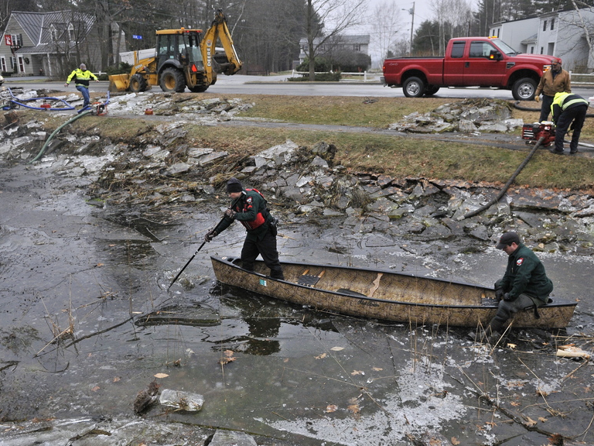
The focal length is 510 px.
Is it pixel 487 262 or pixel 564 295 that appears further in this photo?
pixel 487 262

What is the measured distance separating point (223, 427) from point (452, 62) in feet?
50.1

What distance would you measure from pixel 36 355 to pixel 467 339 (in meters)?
5.82

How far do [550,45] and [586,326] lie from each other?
45376 mm

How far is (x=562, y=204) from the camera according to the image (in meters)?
10.8

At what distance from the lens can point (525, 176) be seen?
11.6m

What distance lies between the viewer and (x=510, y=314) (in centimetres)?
669

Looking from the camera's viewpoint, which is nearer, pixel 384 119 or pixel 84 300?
pixel 84 300

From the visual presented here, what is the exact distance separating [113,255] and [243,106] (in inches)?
440

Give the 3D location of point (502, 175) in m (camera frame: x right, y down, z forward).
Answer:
(4.81, -1.11, 11.87)

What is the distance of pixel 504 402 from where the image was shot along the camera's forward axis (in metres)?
5.69

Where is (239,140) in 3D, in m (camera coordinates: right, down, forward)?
(-1.81, -2.59, 15.86)

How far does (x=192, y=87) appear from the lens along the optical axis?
901 inches

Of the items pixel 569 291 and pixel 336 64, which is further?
pixel 336 64

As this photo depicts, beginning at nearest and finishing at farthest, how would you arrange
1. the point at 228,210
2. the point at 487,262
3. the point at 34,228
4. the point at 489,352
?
the point at 489,352
the point at 228,210
the point at 487,262
the point at 34,228

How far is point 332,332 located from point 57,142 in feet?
52.2

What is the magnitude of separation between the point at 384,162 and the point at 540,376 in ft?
26.3

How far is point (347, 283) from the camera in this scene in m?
8.45

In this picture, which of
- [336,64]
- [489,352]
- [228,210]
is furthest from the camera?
[336,64]

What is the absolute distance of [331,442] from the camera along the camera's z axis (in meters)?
5.14

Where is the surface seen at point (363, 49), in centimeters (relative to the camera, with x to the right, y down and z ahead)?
(950, -2485, 7275)

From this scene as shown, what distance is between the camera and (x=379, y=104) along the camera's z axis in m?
17.9

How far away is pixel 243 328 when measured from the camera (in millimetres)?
7507
